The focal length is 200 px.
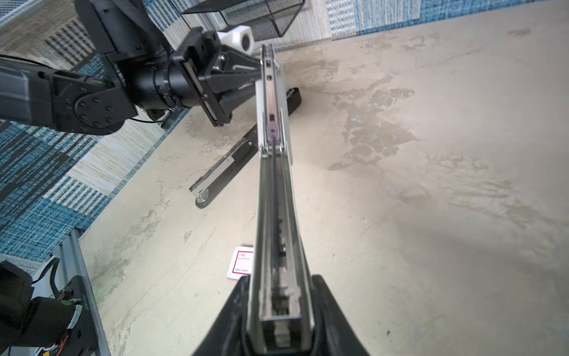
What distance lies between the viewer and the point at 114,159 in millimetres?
609

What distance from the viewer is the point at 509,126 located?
22.1cm

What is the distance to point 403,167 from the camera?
0.814ft

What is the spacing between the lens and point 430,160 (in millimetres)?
239

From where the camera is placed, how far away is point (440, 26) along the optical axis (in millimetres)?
356

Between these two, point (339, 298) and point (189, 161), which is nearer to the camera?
point (339, 298)

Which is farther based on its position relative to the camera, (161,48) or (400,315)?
(161,48)

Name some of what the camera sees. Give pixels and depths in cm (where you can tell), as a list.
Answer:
- long stapler [274,184]
- box [241,263]: 26.2 cm

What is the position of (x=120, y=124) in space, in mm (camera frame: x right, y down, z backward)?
(-208, -62, -259)

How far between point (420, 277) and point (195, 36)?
1.103ft

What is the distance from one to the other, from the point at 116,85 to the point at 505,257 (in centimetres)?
42.9

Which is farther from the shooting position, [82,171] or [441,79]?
[82,171]

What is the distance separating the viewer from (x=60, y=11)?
1.558 ft

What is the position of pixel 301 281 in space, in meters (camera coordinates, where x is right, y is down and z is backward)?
(0.007, 0.036, -0.072)

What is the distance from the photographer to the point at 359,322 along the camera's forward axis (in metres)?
0.187

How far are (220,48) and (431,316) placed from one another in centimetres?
34.1

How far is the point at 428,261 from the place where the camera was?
190 millimetres

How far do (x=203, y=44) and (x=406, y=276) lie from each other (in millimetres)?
320
